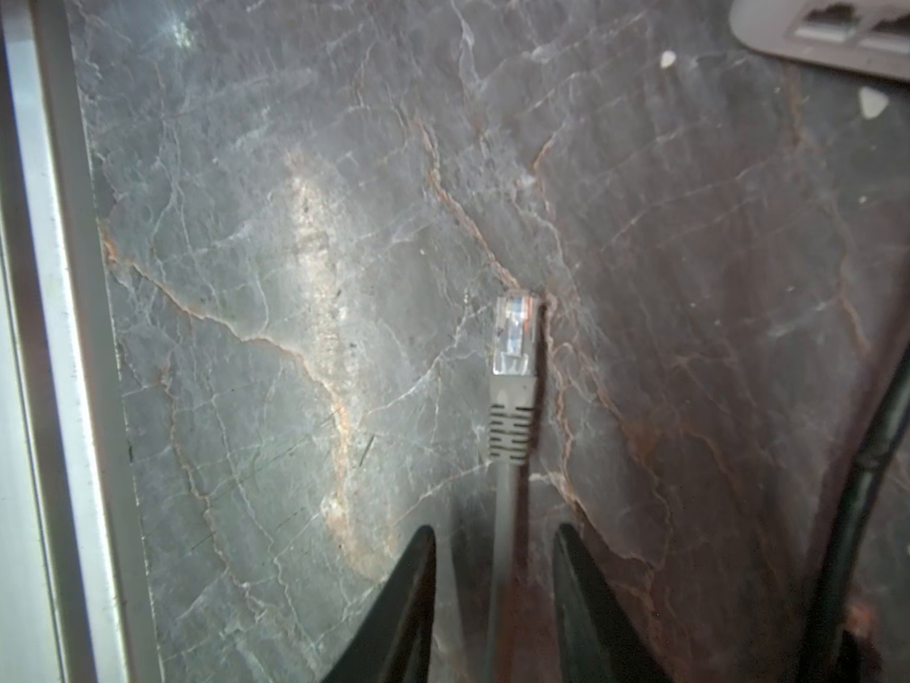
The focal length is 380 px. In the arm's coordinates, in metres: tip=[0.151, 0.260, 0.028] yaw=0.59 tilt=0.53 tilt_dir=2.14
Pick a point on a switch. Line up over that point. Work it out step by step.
Switch: at (871, 29)
Spot straight below the gripper: (483, 520)
Offset right in the picture ≈ 0.100 m
Offset up in the picture ≈ 0.123 m
Picture right, in the arm's axes = (cos(yaw), sin(yaw)) = (cos(0.59), sin(0.59)) = (0.831, 0.556)
Picture up, in the arm's axes = (-sin(yaw), cos(yaw)) = (-0.556, 0.831)
Move = offset right × picture right + offset up × picture up = 0.100 × (0.831, 0.556) + 0.123 × (-0.556, 0.831) = (0.015, 0.158) m
Goal = tip + move = (0.151, 0.260) + (0.015, 0.158) = (0.166, 0.418) m
Length of the move = √(0.015² + 0.158²) = 0.159 m
Lined up before the move (within 0.02 m)? 0.159 ≥ 0.02, so no
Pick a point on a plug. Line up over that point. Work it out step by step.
Plug: at (514, 343)
Spot straight below the gripper: (483, 520)
Offset right in the picture ≈ 0.008 m
Offset up in the picture ≈ 0.049 m
Picture right, in the arm's axes = (cos(yaw), sin(yaw)) = (cos(0.59), sin(0.59)) = (0.831, 0.556)
Picture up, in the arm's axes = (-sin(yaw), cos(yaw)) = (-0.556, 0.831)
Move = offset right × picture right + offset up × picture up = 0.008 × (0.831, 0.556) + 0.049 × (-0.556, 0.831) = (-0.021, 0.045) m
Goal = tip + move = (0.151, 0.260) + (-0.021, 0.045) = (0.130, 0.305) m
Length of the move = √((-0.021)² + 0.045²) = 0.050 m
Lined up before the move (within 0.02 m)? 0.050 ≥ 0.02, so no
